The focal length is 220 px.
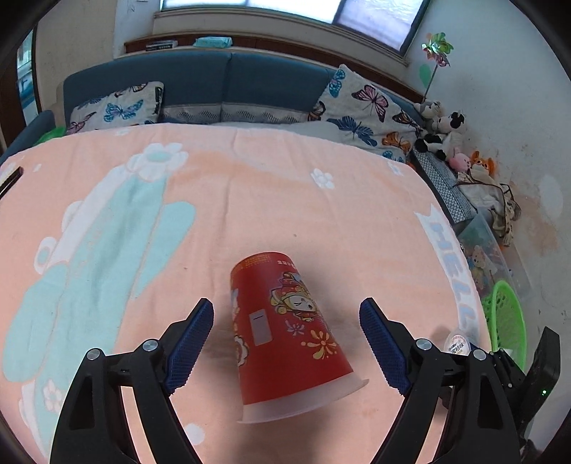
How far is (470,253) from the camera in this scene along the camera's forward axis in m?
0.687

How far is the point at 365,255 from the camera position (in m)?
0.259

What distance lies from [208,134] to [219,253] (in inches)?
8.77

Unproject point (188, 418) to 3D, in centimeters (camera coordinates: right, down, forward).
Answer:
(-7.8, 14.3, 12.2)

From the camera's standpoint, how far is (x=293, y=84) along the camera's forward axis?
2.795 feet

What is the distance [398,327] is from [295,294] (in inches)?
2.95

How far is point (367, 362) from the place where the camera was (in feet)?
0.606

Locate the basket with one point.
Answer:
[506,321]

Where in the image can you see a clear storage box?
(489,243)

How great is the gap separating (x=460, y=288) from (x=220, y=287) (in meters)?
0.371

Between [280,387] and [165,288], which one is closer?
[280,387]

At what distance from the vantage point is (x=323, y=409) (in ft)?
0.496

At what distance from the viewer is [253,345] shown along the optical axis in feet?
0.394

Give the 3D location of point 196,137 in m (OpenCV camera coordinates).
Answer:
(-0.143, -0.169, 0.303)

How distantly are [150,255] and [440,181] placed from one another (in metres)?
1.239

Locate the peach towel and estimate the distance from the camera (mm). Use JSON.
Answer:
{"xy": [249, 199], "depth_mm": 258}

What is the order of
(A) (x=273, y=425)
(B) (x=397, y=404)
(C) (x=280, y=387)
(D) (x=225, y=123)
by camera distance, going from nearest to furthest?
(C) (x=280, y=387) → (A) (x=273, y=425) → (B) (x=397, y=404) → (D) (x=225, y=123)

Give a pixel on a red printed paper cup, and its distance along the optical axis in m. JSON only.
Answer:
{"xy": [285, 336], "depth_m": 0.119}

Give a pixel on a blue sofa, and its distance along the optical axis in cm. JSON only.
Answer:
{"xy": [228, 82], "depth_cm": 81.0}

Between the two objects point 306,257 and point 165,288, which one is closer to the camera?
point 165,288

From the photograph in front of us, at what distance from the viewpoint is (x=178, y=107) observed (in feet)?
2.773

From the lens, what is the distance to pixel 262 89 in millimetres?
859
